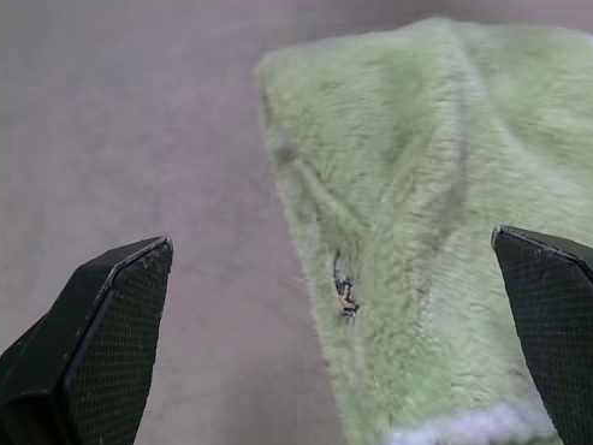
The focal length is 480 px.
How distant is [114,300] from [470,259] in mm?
99

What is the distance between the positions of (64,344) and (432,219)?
10.4cm

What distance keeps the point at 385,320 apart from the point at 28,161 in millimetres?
129

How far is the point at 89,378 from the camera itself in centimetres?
6.4

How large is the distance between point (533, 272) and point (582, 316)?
0.015 meters

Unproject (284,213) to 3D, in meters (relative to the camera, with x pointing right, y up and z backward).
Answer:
(-0.004, 0.003, -0.167)

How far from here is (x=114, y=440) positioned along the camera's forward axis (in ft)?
0.234

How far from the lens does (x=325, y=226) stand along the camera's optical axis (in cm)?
15.5

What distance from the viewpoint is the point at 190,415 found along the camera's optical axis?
13.8 centimetres

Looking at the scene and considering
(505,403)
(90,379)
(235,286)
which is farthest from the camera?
(235,286)

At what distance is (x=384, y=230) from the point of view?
0.463 feet

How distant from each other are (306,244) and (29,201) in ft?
0.304

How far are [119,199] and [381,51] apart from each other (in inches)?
4.02

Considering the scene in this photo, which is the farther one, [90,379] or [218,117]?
[218,117]

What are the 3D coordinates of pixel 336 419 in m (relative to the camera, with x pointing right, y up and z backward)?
(0.012, -0.059, -0.142)

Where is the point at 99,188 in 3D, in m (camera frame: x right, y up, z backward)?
(-0.067, 0.012, -0.161)

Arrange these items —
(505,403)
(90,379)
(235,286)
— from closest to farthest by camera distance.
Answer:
(90,379) → (505,403) → (235,286)

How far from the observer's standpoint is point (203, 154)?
0.172m

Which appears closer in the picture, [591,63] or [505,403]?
[505,403]

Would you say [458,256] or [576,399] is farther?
[458,256]

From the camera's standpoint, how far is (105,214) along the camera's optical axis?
15.8 centimetres

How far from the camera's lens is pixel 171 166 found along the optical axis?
169mm

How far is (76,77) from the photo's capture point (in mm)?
175
